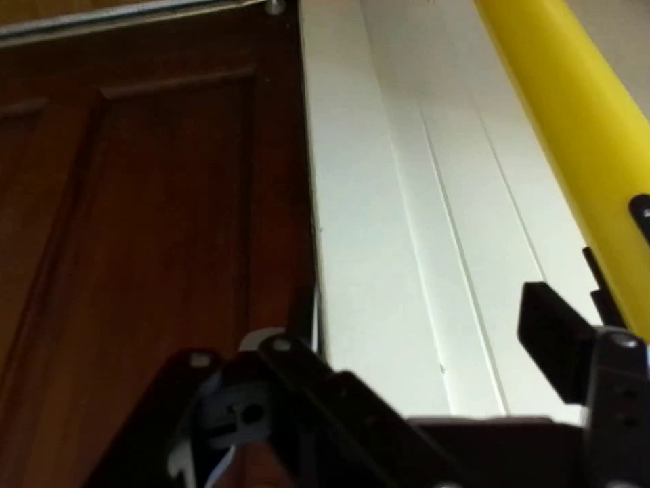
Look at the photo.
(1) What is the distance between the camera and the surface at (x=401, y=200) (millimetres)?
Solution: Around 664 mm
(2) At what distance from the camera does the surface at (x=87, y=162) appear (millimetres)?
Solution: Around 833 mm
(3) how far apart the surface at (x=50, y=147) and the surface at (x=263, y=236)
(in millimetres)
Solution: Around 444 mm
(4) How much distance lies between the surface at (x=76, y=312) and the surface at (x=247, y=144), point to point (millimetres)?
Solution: Around 359 mm
